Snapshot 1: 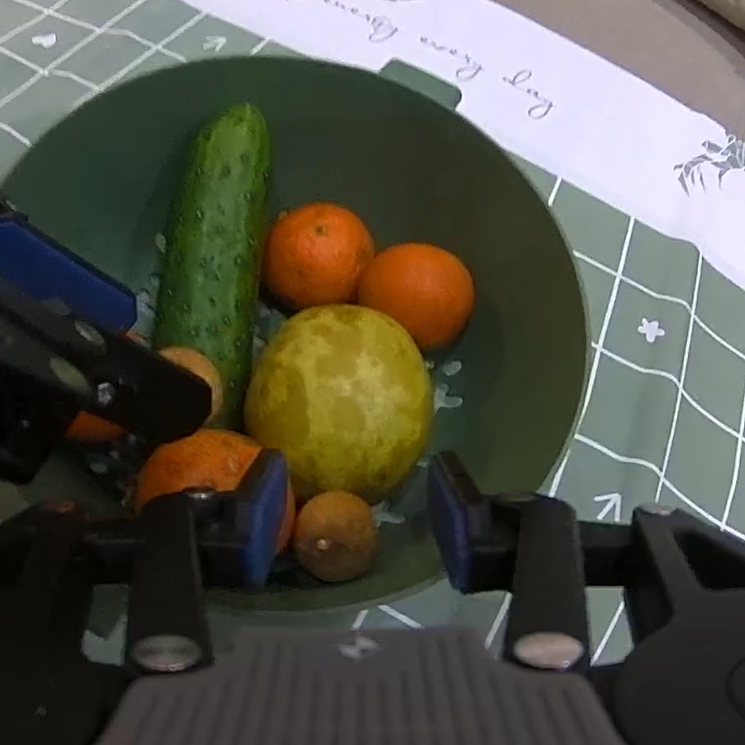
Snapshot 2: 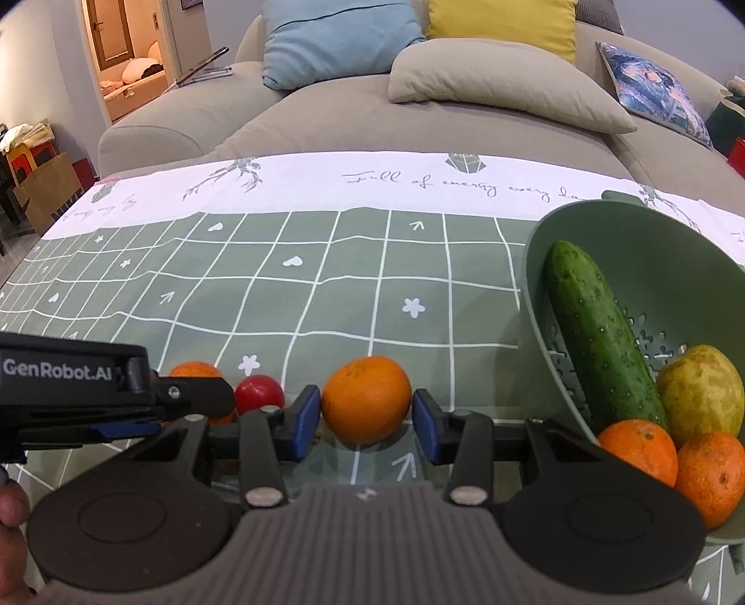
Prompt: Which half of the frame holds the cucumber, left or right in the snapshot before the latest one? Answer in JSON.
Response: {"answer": "left"}

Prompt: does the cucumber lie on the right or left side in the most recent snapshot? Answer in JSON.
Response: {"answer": "right"}

